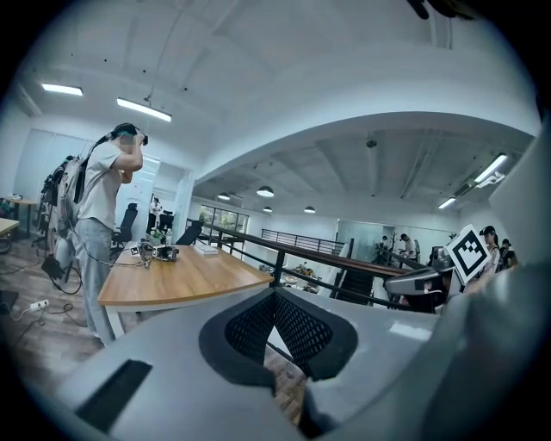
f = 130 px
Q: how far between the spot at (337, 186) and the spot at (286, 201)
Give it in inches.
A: 125.1 in or so.
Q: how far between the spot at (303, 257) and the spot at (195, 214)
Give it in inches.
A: 253.3 in or so.
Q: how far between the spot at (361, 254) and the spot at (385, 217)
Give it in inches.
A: 80.8 in or so.
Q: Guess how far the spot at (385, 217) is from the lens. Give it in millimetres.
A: Roughly 4719 mm from the viewpoint.
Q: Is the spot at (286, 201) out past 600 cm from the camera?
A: yes
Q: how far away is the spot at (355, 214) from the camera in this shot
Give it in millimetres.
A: I'd say 5513 mm.
